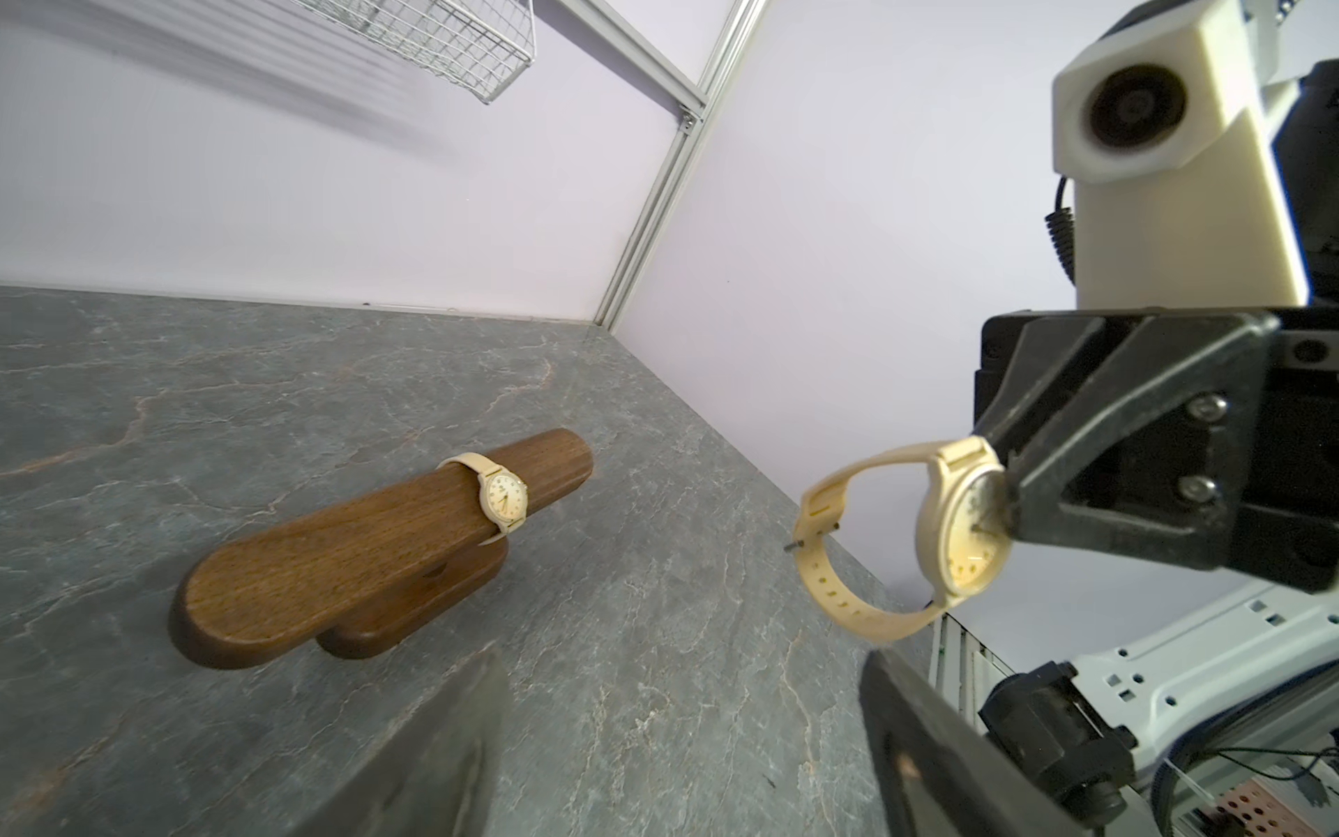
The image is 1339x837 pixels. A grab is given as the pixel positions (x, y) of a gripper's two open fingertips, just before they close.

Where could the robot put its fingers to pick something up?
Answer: [[414, 473], [488, 561]]

